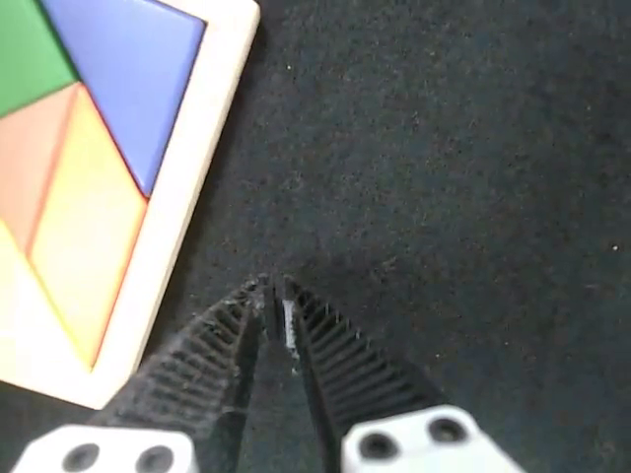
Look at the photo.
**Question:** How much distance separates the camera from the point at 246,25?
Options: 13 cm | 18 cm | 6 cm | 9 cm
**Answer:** 13 cm

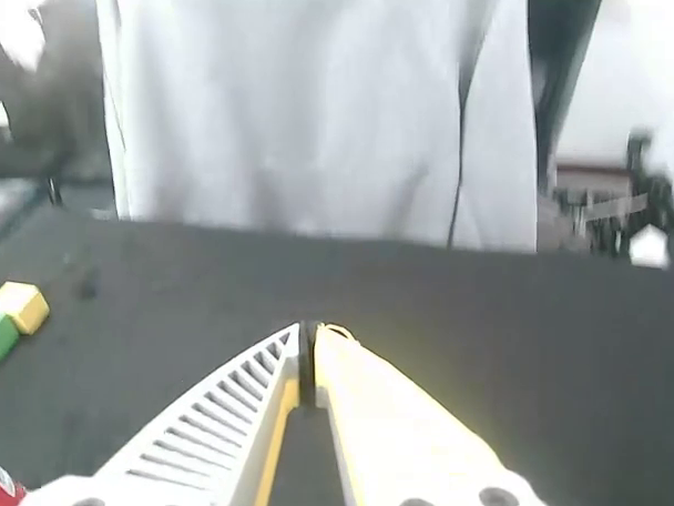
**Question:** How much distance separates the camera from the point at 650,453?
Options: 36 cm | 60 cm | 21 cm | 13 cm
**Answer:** 36 cm

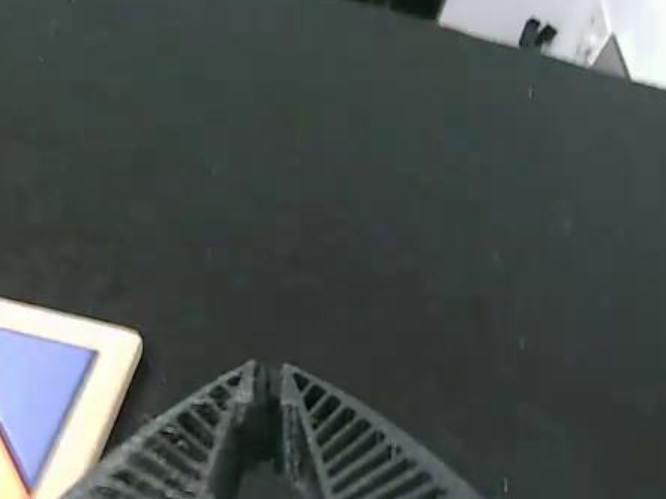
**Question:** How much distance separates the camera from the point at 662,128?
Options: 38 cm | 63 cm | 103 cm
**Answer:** 38 cm

